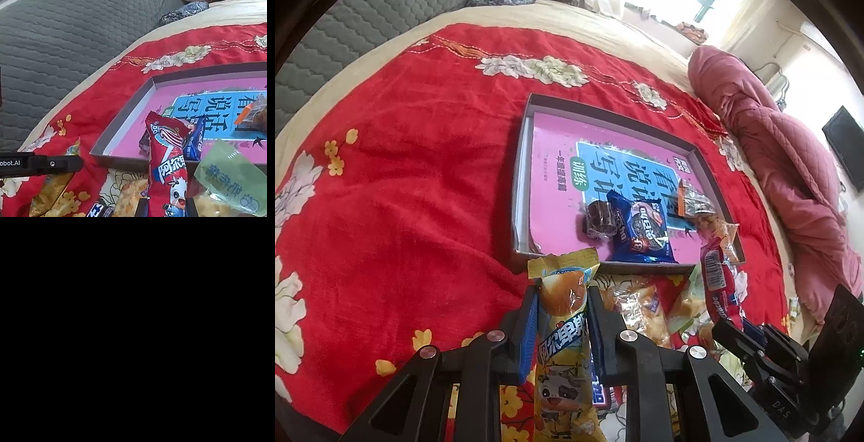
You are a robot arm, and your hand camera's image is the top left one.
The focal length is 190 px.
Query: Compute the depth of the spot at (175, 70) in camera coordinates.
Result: Somewhere near 45.7 cm.
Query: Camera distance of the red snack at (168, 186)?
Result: Maybe 10.5 cm.
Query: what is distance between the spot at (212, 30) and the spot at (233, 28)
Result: Straight line: 7.4 cm.
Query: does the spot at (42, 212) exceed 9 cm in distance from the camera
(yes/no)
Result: Yes.
